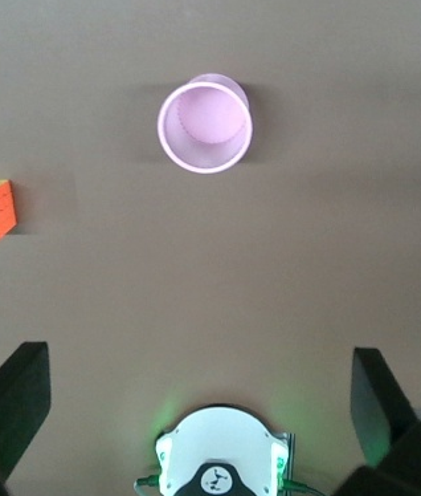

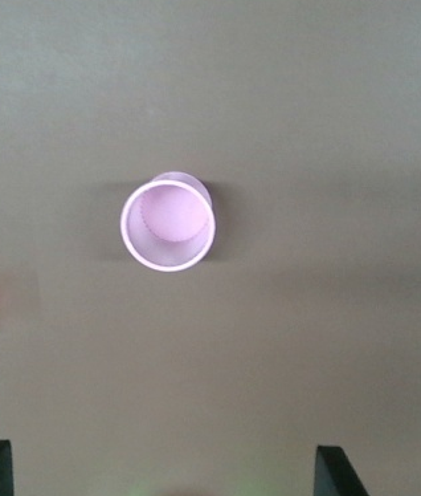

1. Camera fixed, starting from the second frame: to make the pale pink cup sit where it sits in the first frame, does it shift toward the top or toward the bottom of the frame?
toward the top
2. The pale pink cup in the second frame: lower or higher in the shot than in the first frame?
lower
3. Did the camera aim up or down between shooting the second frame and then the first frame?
down
